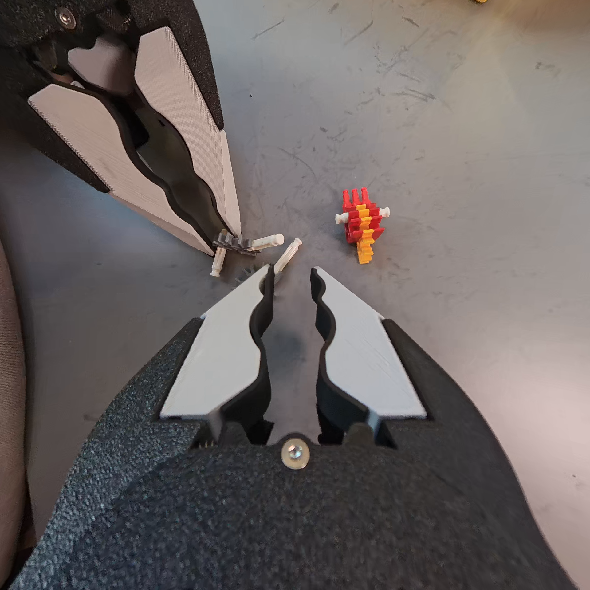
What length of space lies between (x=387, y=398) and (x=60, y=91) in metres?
0.172

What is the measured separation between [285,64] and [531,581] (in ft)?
0.874

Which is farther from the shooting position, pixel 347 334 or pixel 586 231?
pixel 586 231

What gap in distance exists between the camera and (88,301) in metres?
0.179

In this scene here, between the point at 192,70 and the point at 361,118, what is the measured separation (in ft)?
0.385

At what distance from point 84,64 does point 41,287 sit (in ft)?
0.492

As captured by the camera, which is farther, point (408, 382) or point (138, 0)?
point (138, 0)

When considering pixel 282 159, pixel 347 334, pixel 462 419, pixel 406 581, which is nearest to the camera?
pixel 406 581

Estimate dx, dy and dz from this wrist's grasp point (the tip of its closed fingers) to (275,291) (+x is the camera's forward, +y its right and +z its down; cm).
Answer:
(1.8, -1.4, 1.2)

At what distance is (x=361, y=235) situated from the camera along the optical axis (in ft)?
0.496

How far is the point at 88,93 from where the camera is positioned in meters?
0.108

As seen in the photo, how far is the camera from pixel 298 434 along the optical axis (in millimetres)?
159

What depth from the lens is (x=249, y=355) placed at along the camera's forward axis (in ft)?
0.261

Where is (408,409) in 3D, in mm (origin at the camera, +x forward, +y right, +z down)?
(64, 30, 30)

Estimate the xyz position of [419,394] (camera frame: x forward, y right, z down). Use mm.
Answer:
(68, 34, 27)

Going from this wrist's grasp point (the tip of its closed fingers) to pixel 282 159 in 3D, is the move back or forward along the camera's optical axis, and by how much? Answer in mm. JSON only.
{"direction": "forward", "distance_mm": 27}

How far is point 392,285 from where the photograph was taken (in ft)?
0.544

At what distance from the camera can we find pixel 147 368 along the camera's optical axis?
7.6cm

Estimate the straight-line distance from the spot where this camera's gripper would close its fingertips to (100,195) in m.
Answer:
0.161

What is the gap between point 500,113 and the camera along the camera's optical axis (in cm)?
17.1

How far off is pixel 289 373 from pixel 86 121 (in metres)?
0.168

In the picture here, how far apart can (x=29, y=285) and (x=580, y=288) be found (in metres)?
0.378

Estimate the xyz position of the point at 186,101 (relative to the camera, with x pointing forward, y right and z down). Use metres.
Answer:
(0.119, -0.053, -0.093)

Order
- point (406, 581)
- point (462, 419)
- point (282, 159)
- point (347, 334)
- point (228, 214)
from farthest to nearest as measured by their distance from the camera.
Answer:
1. point (282, 159)
2. point (228, 214)
3. point (347, 334)
4. point (462, 419)
5. point (406, 581)

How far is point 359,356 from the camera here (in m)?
0.079

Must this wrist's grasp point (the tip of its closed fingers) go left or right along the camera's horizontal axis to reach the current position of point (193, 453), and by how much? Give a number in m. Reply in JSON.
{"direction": "left", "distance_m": 0.021}
